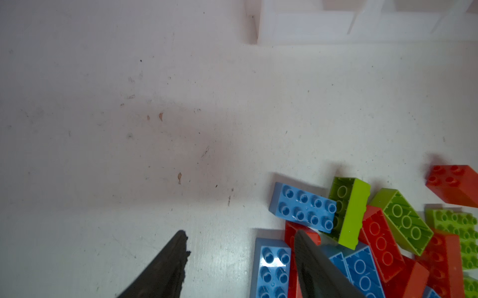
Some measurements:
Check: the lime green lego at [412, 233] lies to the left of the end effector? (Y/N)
N
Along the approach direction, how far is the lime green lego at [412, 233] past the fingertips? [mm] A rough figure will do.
Roughly 68 mm.
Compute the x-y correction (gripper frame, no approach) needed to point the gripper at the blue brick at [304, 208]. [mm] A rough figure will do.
The alignment correction needed for the blue brick at [304, 208] in the gripper's frame is 68 mm to the right and 44 mm down.
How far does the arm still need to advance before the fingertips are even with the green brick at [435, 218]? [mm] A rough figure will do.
Approximately 84 mm.
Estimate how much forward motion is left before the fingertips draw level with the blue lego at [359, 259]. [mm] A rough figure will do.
45 mm more.
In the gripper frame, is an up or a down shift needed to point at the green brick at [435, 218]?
In the gripper's frame, the vertical direction toward the green brick at [435, 218] is down.
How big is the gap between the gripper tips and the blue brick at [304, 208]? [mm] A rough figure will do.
About 104 mm from the blue brick at [304, 208].
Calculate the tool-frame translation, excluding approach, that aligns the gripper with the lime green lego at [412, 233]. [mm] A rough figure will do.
To center the lime green lego at [412, 233] on the tool axis, the gripper moves 202 mm to the right and 85 mm down.
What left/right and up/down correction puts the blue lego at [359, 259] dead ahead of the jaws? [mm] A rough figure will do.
127 mm to the right and 91 mm down, then it's aligned.
